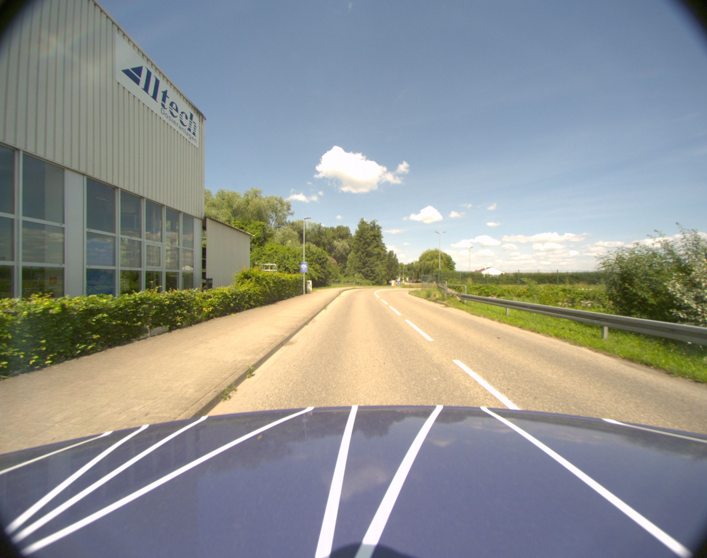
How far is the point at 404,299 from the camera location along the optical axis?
19848 mm

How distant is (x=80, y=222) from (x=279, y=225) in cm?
4570

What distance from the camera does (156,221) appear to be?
10.2m

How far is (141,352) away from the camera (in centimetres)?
502

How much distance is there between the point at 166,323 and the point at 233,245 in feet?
32.2

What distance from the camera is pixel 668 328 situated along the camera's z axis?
5719 mm

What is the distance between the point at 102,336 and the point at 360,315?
830 centimetres

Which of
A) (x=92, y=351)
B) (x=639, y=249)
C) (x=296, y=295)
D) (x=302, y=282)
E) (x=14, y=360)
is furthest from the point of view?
(x=302, y=282)

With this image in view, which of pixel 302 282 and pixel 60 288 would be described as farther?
pixel 302 282

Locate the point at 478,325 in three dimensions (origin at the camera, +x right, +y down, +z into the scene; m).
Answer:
(4.66, 1.71, 9.23)

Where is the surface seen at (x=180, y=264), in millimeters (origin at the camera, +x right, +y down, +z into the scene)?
(-7365, -630, 10751)

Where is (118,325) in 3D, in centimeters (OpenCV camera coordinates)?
(-464, 92, 498)

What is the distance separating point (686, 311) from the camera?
16.3ft

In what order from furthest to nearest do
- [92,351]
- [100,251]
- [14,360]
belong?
[100,251], [92,351], [14,360]

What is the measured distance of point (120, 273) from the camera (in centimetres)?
812

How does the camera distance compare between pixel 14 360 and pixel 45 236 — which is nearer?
pixel 14 360

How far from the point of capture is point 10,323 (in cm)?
364

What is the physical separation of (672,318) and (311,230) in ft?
242

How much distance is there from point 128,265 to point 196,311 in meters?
5.66

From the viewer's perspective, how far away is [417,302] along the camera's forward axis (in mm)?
17496

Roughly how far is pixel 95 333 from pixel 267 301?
8386 mm

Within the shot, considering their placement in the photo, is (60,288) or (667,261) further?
(60,288)

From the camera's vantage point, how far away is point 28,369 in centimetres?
354
